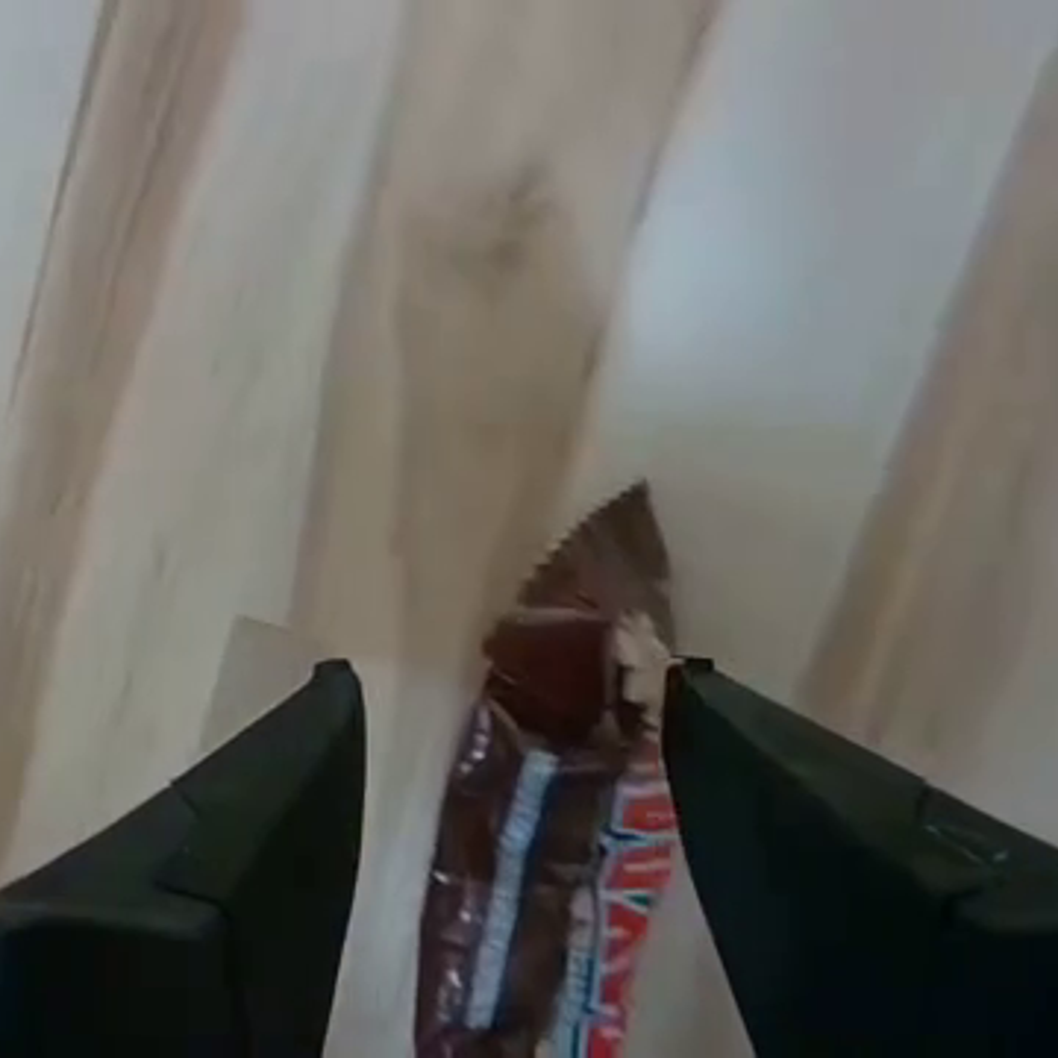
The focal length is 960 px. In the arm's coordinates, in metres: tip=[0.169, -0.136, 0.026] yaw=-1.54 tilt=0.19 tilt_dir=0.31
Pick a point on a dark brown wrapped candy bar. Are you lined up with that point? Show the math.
Dark brown wrapped candy bar: pixel (548, 839)
Where the gripper would land: (515, 663)
Error right in the picture ~ 0.004 m
Error up in the picture ~ -0.024 m
Picture right, in the arm's axes = (cos(yaw), sin(yaw)) = (cos(-1.54), sin(-1.54)) = (0.031, -1.000)
Picture up, in the arm's axes = (-sin(yaw), cos(yaw)) = (1.000, 0.031)
Move = error right * picture right + error up * picture up = 0.004 * (0.031, -1.000) + (-0.024) * (1.000, 0.031) = (-0.024, -0.005) m
Goal = tip + move = (0.169, -0.136) + (-0.024, -0.005) = (0.145, -0.141) m
Length of the move = sqrt((-0.024)**2 + (-0.005)**2) = 0.025 m
Lined up (within 0.02 m)? 0.025 >= 0.02, so no
